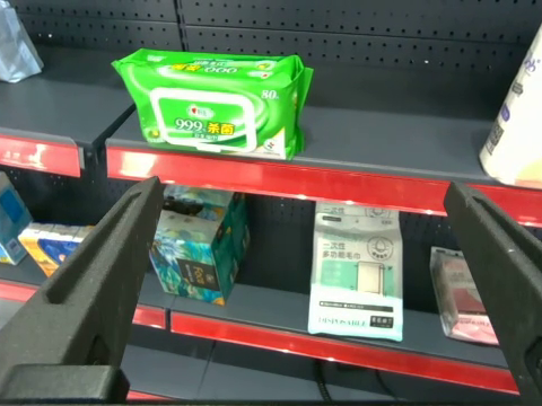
(1) Identify the one closer to the camera: the surface at (x=314, y=301) or the surface at (x=134, y=56). Tell me briefly.
Solution: Should be the surface at (x=134, y=56).
(2) Identify the one closer to the camera: the surface at (x=178, y=385) or the surface at (x=429, y=361). Tell me briefly.
Solution: Should be the surface at (x=429, y=361).
(3) Identify the one closer to the camera: the surface at (x=269, y=273) or the surface at (x=304, y=372). Tell me briefly.
Solution: Should be the surface at (x=269, y=273).
(4) How much distance separates the camera from the surface at (x=20, y=184)? Tell me briefly.
Solution: 31.4 inches or so.
(5) Tell me the distance between the surface at (x=269, y=273) and the surface at (x=134, y=56). Tell me briefly.
Solution: roughly 19.0 inches
(6) From the surface at (x=314, y=301), how far is the surface at (x=178, y=385)? Tell me briefly.
Solution: 18.2 inches
(7) Find the distance between the surface at (x=304, y=372) and the surface at (x=20, y=184). Tell me briefly.
Solution: About 30.3 inches, straight-line.
